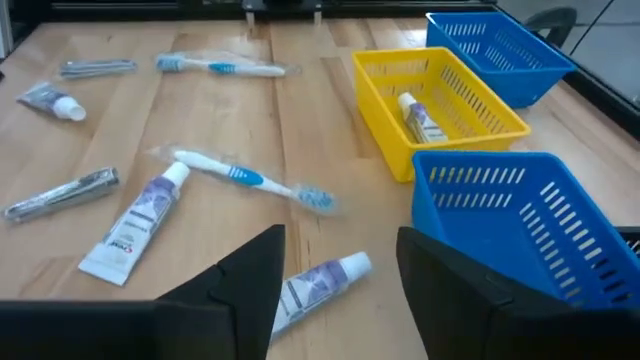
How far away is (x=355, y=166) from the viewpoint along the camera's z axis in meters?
0.305

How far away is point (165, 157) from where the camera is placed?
0.302 m

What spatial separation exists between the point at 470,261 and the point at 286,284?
0.148 meters

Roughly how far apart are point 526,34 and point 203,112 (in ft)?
1.313

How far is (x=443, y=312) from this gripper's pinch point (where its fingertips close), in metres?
0.041

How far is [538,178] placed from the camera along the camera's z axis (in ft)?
0.805

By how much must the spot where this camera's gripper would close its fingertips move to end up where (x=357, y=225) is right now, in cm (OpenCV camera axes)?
(2.2, 1.6, 15.1)

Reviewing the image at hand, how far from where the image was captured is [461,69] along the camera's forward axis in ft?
1.081

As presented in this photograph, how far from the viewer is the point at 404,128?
0.342 meters

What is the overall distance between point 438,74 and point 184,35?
359mm

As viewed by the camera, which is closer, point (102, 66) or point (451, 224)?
point (451, 224)

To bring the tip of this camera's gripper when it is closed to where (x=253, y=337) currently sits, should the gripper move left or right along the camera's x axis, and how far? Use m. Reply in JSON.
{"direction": "left", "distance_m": 0.024}

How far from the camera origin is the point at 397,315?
214 millimetres

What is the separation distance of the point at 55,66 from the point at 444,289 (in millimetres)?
511

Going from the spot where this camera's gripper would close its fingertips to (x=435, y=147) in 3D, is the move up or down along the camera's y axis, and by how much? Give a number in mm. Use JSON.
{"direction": "up", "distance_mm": 45}

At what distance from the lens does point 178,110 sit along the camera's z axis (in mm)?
351

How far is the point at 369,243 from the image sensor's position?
0.249 m

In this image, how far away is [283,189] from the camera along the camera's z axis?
27.3 centimetres

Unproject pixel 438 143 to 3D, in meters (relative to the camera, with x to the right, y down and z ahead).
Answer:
(0.092, -0.029, 0.246)

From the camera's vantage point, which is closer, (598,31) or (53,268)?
(53,268)

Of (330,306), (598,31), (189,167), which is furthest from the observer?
(598,31)

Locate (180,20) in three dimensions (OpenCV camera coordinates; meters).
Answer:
(-0.214, -0.254, 0.505)

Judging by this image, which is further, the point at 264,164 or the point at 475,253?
the point at 264,164

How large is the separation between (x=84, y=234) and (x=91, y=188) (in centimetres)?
3.9

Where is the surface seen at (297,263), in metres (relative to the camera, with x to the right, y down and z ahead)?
(-0.014, 0.059, 0.236)

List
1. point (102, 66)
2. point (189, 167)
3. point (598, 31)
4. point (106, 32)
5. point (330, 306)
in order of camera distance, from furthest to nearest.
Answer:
point (598, 31), point (106, 32), point (102, 66), point (189, 167), point (330, 306)

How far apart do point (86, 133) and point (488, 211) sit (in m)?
0.383
